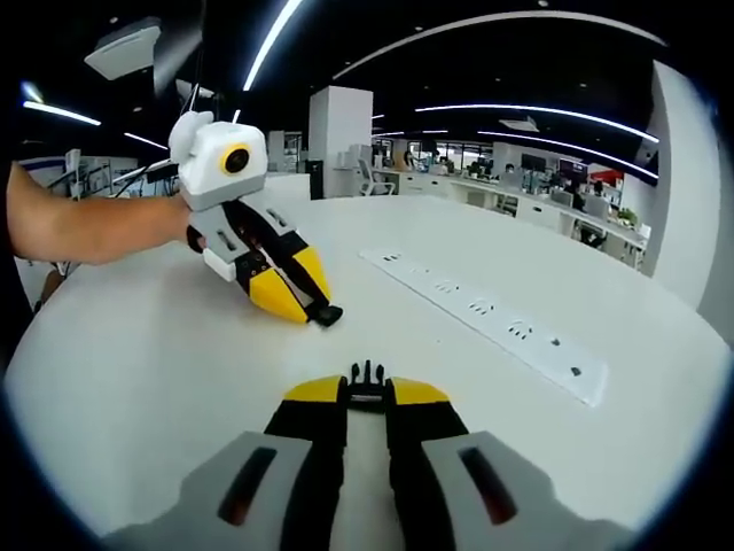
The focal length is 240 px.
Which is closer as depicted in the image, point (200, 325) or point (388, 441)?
point (388, 441)

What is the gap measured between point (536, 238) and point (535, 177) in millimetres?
4372

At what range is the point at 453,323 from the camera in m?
0.180

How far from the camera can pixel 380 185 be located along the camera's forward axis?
121.49 inches

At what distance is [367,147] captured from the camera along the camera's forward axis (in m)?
3.520

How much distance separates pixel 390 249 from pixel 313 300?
6.30 inches

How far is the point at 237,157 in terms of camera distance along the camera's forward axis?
14.1cm

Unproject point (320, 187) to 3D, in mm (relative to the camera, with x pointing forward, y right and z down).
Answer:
(4444, -891, -1689)

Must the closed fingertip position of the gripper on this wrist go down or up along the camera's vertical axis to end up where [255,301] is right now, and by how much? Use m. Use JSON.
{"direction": "up", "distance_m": 0.035}

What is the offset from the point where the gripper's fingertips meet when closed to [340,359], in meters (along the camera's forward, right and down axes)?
(0.017, -0.028, -0.002)

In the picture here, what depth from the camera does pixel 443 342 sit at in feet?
0.527

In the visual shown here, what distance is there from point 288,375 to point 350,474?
0.231 ft

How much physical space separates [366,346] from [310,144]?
5.480 m

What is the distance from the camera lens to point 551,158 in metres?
3.375

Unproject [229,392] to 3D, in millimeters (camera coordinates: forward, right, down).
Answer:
(112, -79, 68)

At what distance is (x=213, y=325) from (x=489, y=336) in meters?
0.217

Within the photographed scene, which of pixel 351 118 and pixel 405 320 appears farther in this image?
pixel 351 118

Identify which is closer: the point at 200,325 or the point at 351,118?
the point at 200,325

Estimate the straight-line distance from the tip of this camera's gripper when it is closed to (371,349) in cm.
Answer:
2.9

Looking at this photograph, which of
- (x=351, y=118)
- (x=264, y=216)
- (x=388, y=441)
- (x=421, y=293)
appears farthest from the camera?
(x=351, y=118)

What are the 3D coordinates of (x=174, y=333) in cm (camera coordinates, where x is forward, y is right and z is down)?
(14.8, -15.7, 4.9)

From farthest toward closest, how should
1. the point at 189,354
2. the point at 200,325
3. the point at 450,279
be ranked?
1. the point at 450,279
2. the point at 200,325
3. the point at 189,354

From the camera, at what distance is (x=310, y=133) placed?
4.553 m

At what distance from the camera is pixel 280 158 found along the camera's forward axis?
5096 millimetres

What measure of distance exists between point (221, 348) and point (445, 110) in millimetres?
5751

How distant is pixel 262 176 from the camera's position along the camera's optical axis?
171 mm

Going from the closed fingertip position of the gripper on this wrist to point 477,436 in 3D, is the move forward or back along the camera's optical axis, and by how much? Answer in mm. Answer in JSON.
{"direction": "back", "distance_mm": 72}
